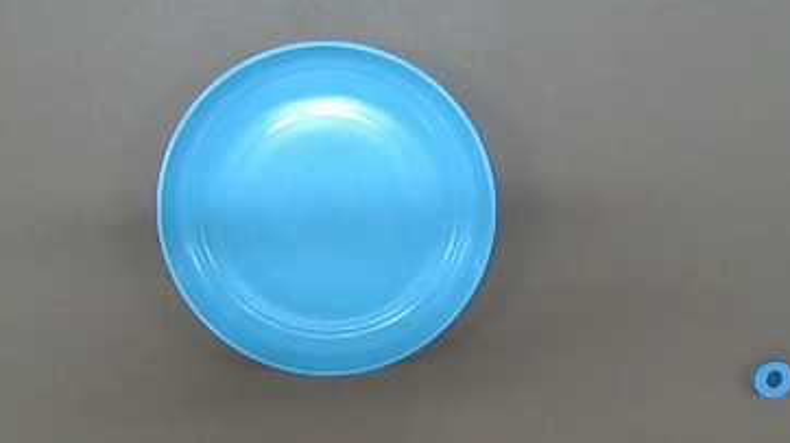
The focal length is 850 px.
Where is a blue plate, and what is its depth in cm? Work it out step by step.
Pixel: (328, 195)
Edges: (158, 208), (494, 208)
Size in the image = 494 - 158 = 336 px
Physical size ≈ 19.7 cm
Distance from the camera = focal length * physical size / size in the image = 850 * 19.7 / 336 = 49.8 cm
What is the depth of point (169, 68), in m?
0.502
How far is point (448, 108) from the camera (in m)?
0.485
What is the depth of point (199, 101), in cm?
48.0
